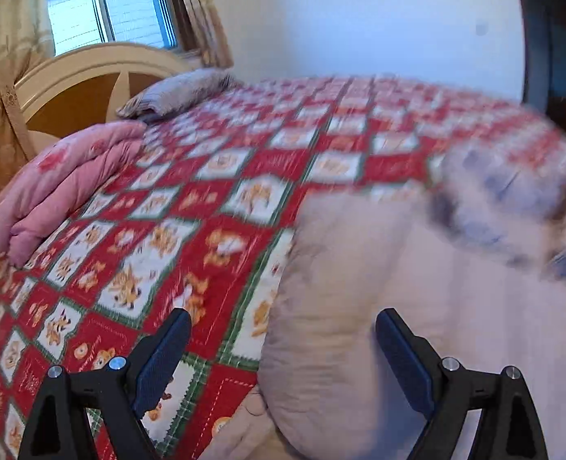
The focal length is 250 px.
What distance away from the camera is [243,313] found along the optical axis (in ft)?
0.680

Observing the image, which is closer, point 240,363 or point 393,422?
point 393,422

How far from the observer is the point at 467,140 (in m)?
0.376

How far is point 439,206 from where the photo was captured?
216 mm

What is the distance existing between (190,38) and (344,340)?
1946 millimetres

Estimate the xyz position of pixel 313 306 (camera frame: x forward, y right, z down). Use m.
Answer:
(0.136, 0.017, 0.043)

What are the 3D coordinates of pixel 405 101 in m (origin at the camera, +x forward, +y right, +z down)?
(0.607, 0.359, -0.381)

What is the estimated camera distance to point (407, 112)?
1.713 feet

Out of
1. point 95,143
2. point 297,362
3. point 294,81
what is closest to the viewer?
point 297,362

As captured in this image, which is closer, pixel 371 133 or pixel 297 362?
pixel 297 362

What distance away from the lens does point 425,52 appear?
1298 mm

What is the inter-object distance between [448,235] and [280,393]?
15.6cm

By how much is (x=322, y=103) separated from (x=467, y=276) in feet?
2.102

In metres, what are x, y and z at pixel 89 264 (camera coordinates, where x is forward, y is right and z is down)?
(0.290, -0.287, 0.047)

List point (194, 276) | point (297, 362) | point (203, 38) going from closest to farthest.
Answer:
1. point (297, 362)
2. point (194, 276)
3. point (203, 38)

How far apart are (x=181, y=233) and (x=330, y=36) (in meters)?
1.928

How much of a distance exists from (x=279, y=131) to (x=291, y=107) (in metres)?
0.206

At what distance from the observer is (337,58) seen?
1572 mm

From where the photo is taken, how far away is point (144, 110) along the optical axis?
0.886 m

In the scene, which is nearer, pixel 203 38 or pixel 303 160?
pixel 303 160

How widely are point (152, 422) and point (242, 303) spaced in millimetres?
133

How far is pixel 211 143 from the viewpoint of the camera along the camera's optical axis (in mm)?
523

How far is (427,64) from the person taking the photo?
1.360 meters
